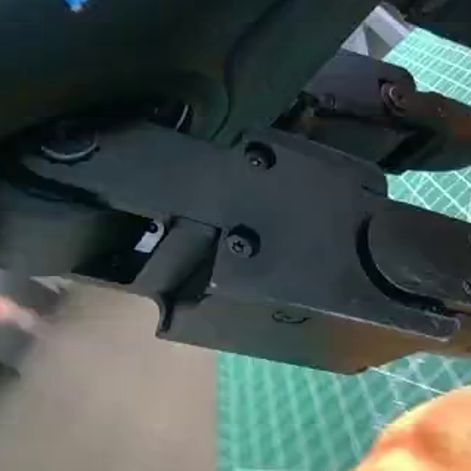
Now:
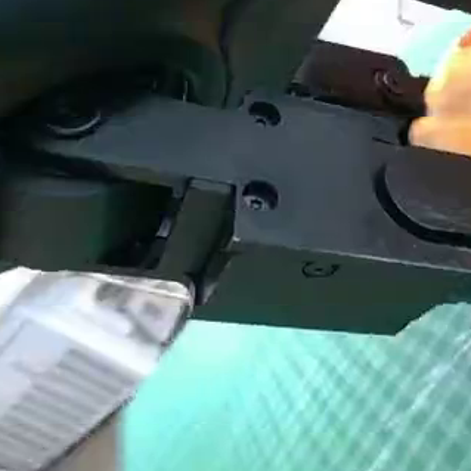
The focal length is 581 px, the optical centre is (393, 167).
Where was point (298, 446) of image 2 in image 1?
hidden
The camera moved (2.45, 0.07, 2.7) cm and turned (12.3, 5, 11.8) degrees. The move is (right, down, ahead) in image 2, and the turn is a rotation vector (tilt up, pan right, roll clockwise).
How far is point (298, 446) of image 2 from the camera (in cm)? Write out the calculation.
In image 1: hidden, so can't triangulate
Estimated depth ≈ 19.0 cm
